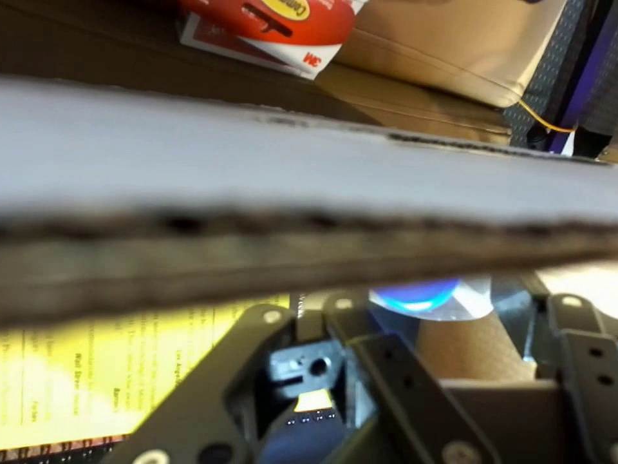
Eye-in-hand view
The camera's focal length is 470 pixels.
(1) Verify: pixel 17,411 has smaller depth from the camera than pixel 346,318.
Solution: no
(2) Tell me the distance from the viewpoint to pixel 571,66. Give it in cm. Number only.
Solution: 114.4
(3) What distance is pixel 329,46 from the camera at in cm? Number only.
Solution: 28.3
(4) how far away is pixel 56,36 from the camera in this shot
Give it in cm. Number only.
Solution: 24.0
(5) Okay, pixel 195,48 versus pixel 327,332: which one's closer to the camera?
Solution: pixel 327,332
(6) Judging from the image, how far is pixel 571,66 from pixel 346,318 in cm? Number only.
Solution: 129.2
